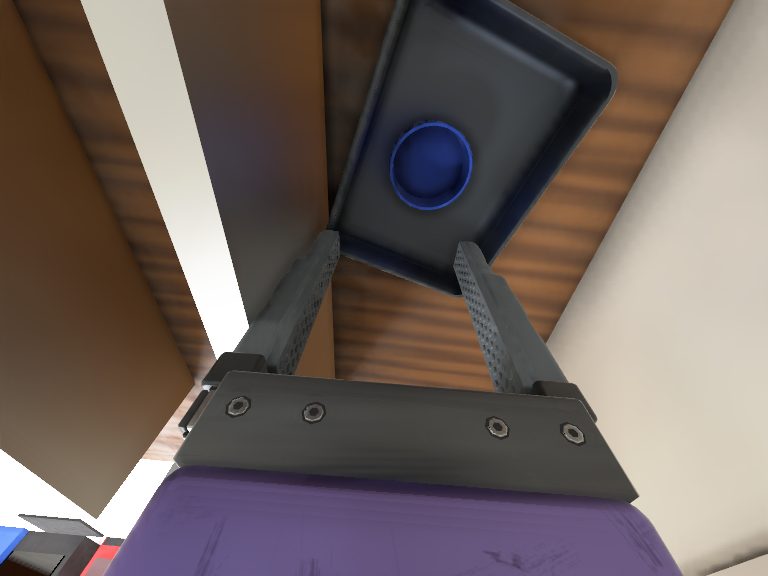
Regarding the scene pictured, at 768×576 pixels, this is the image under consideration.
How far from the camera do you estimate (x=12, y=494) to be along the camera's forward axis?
2642mm

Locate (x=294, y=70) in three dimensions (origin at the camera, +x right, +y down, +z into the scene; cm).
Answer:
(-3.5, -8.6, 11.0)

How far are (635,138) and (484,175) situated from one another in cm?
8.4

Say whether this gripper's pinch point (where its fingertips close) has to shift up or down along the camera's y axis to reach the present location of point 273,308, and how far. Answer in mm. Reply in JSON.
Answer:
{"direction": "down", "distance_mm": 30}

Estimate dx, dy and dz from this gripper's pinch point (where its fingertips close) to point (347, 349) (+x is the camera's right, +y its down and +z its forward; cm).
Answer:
(-4.3, 8.1, 9.9)

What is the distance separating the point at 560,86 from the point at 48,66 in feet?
0.907

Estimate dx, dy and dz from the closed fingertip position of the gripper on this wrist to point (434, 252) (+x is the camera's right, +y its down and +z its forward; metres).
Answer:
(0.028, -0.002, 0.033)

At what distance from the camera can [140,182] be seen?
18.7 cm

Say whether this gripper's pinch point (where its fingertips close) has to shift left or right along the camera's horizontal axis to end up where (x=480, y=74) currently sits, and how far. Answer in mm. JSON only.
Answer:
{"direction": "right", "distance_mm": 41}

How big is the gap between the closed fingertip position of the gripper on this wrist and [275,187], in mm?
81

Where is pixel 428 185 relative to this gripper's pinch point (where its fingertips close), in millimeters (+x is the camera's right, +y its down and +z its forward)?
(19, -40, 6)

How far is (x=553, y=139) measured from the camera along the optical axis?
0.149 meters

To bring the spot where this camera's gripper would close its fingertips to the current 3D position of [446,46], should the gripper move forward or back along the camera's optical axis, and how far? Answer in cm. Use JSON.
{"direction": "back", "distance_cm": 2.9}

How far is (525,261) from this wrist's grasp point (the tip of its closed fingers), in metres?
0.103

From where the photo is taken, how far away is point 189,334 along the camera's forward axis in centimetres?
26.5

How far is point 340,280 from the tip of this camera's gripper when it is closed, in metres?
0.073

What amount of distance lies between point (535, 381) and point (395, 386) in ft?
0.142

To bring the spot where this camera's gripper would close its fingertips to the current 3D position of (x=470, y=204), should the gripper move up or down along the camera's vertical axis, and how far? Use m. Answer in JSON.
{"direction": "up", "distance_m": 0.030}

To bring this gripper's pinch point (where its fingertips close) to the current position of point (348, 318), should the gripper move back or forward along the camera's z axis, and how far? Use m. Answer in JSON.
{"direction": "forward", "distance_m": 0.078}

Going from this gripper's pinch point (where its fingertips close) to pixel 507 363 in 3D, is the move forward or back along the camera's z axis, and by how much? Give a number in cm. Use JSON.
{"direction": "back", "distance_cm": 7.7}
